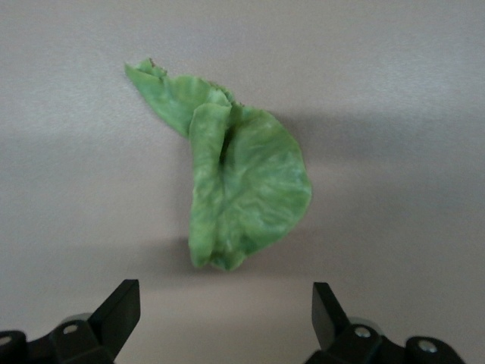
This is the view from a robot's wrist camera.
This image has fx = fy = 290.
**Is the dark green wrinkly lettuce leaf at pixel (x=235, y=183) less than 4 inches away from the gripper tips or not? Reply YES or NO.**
YES

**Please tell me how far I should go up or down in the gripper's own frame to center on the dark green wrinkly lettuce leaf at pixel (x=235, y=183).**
up: 2.4 inches

